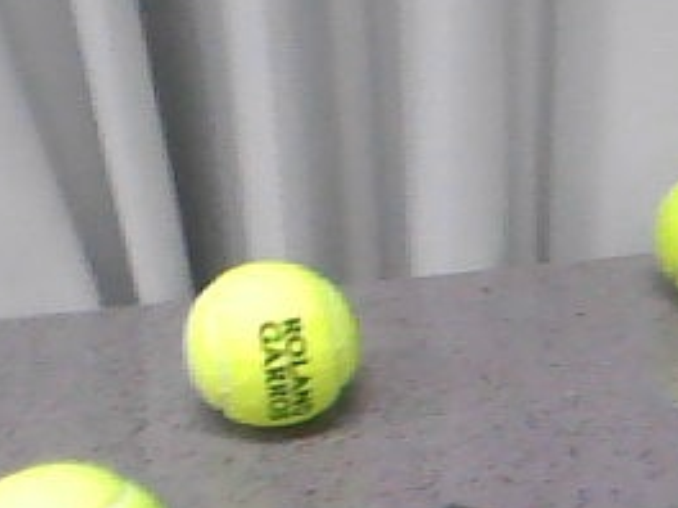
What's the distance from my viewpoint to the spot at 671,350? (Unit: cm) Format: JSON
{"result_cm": 56}
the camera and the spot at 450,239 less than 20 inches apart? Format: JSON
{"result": false}
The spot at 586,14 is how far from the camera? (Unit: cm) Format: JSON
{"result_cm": 64}
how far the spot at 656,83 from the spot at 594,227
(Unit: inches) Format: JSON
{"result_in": 3}
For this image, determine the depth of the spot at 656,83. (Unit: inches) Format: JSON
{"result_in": 25}
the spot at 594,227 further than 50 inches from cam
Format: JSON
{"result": false}
